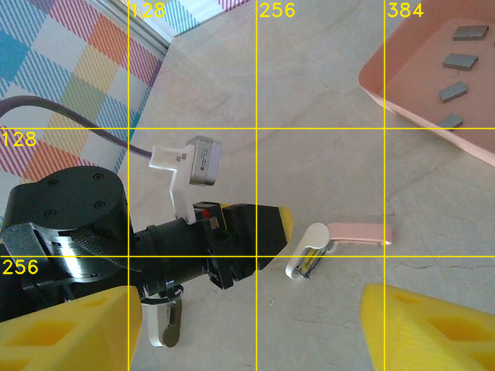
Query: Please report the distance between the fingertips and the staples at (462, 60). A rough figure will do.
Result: Close to 33 centimetres.
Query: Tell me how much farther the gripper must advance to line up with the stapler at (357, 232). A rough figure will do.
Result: It's 19 centimetres.
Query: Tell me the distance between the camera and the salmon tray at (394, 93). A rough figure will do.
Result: 33 centimetres or so.
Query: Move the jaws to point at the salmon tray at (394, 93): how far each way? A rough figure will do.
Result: 16 centimetres to the right and 2 centimetres up to line up with the salmon tray at (394, 93).
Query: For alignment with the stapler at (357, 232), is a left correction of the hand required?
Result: No
